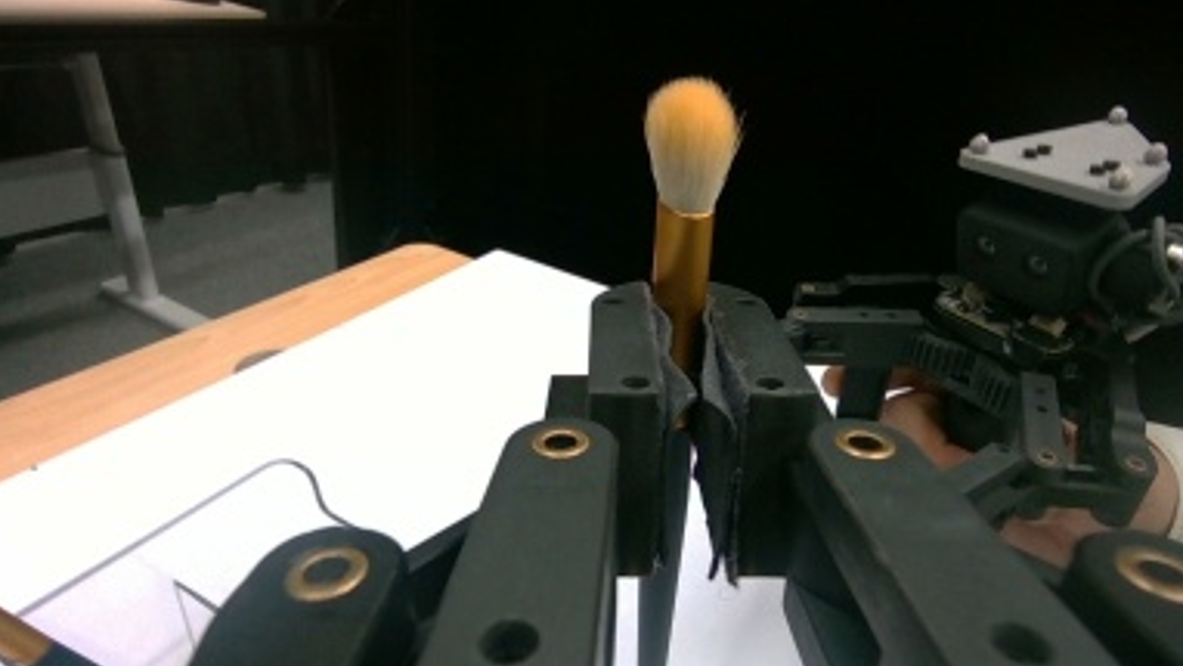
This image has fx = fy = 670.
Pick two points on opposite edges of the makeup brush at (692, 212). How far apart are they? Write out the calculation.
Real size ≈ 4.7 cm
Endpoints: (692, 78), (692, 367)
Apparent size = 367 − 78 = 289 px
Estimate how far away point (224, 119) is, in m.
2.138
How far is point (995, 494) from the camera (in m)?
0.182
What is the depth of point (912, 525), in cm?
6.3
